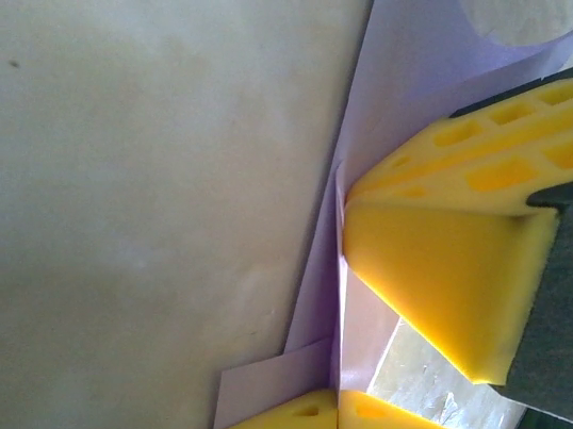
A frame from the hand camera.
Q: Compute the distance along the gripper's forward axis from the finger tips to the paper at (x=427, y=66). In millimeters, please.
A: 50mm
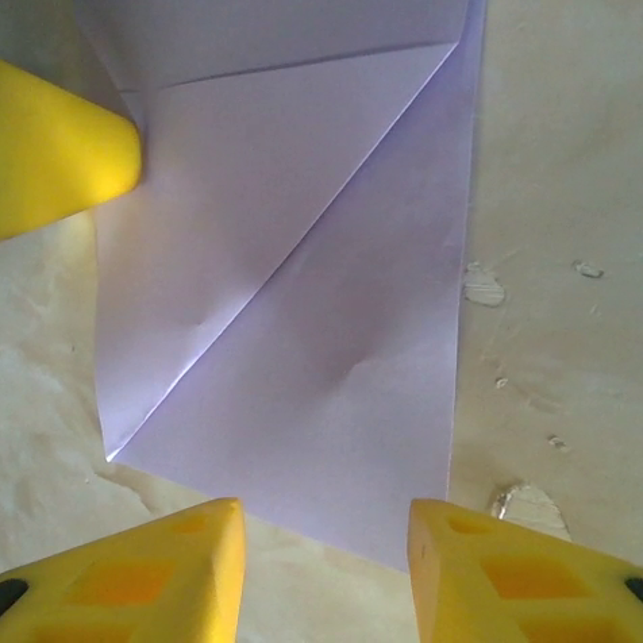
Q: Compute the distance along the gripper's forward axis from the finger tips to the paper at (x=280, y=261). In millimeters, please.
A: 36mm
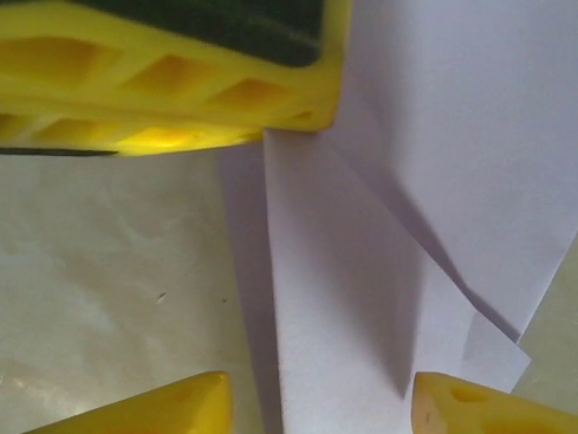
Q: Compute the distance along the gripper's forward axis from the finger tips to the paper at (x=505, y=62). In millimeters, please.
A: 73mm
